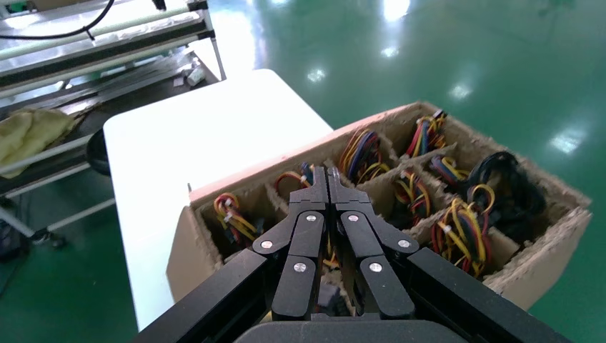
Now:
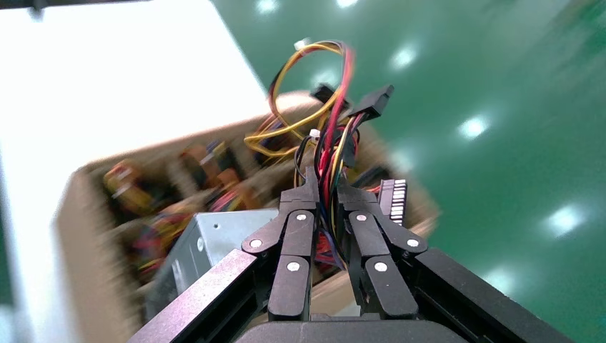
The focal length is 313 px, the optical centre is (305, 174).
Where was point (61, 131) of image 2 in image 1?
[163, 196]
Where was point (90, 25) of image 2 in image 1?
[179, 108]
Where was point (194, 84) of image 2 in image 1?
[270, 137]
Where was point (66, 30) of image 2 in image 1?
[162, 116]
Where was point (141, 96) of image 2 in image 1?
[226, 155]
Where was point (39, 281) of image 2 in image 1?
hidden
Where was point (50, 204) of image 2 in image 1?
[158, 263]
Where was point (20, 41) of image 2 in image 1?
[129, 131]
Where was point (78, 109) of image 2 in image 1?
[175, 176]
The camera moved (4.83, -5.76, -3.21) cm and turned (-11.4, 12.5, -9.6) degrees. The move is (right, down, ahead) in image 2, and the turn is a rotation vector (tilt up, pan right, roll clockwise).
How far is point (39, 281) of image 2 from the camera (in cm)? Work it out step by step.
In image 1: hidden, so can't triangulate
Depth ≈ 51.2 cm
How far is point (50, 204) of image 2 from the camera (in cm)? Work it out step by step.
In image 1: (158, 263)
Lens distortion: small
Corrected for the turn = (158, 263) rotated by (11.4, -12.5, 9.6) degrees = (60, 172)
Parallax in y = 172 - 204 = -32 px
Pixels from centre = 172 - 174 = -2 px
Depth = (focal length · move down - pixels from centre · move ahead) / parallax = (313 · (-5.76) - (-2) · (-3.21)) / (-32) = (-1802.88 - 6.42) / (-32) = -1809.3 / (-32) = 56.5 cm
